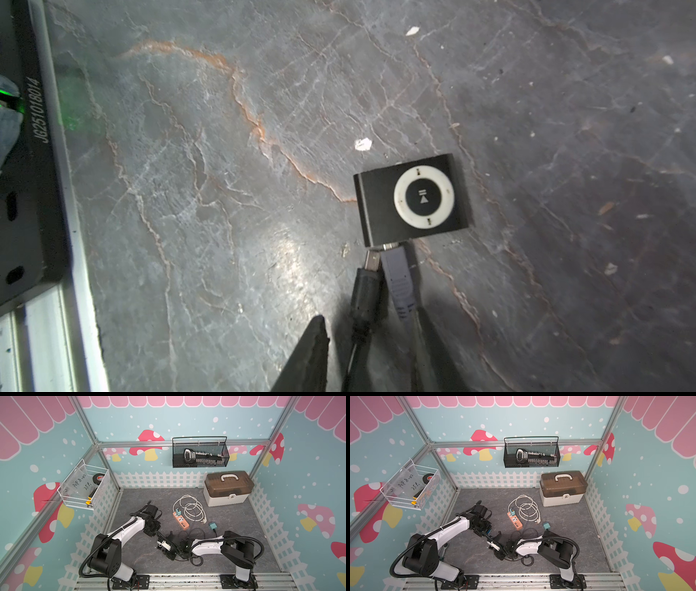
Question: Should you shift left or right to be lined up with the grey plug at 399,281?
Answer: right

Question: I want to point straight at the black plug at 365,281. In my camera view, up or down?
Answer: up

Question: Given the wrist camera frame, should the end effector be moved up or down to point directly at the grey plug at 399,281?
Answer: up

